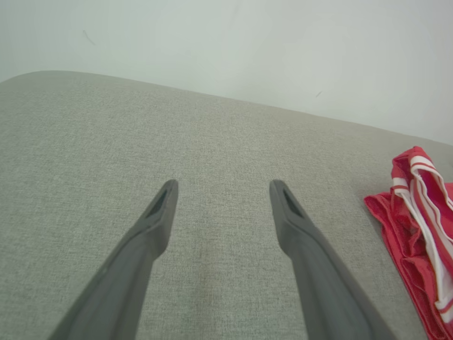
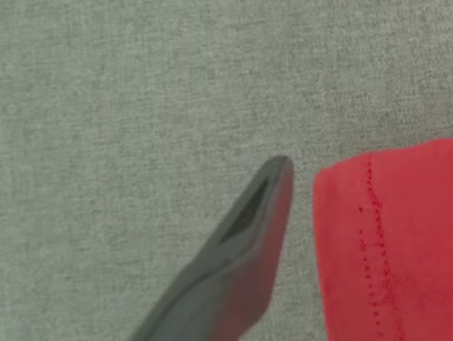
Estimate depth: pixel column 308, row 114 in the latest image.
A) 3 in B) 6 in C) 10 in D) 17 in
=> B) 6 in
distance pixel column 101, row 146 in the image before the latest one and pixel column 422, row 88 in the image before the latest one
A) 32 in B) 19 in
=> A) 32 in
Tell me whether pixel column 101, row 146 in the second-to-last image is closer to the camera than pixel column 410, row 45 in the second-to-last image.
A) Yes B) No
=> A) Yes
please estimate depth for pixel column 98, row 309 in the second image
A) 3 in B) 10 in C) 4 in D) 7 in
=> D) 7 in
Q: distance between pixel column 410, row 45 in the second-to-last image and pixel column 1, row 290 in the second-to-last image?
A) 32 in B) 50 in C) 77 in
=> A) 32 in
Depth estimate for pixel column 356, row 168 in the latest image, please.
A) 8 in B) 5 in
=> B) 5 in
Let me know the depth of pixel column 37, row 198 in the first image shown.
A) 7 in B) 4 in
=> A) 7 in
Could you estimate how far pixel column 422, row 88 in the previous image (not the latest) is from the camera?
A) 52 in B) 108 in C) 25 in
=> C) 25 in
